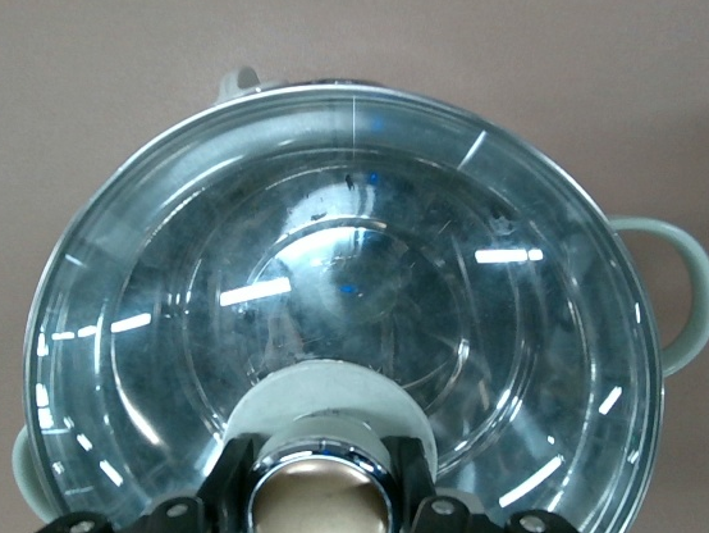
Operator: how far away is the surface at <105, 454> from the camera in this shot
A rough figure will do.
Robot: 21 centimeters
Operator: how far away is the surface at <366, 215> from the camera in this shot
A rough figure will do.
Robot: 22 centimeters
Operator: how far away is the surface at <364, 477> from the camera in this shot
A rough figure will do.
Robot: 13 centimeters
